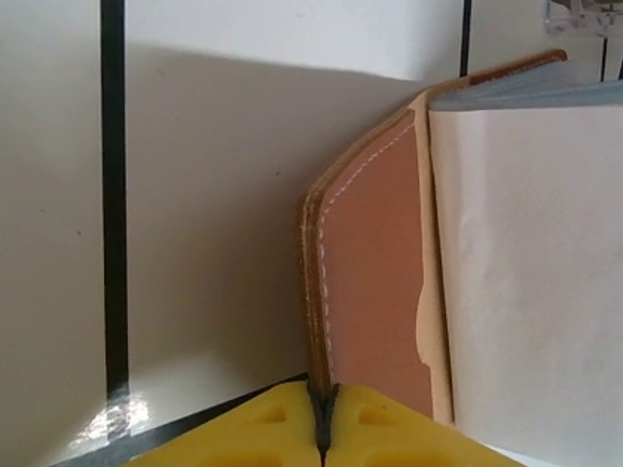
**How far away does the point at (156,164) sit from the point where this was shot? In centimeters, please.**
approx. 9.8 cm

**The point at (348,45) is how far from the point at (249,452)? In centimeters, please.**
approx. 8.7 cm

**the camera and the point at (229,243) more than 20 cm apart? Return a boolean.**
false

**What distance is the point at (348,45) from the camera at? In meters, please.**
approx. 0.125 m

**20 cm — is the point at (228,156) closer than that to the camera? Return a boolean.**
true

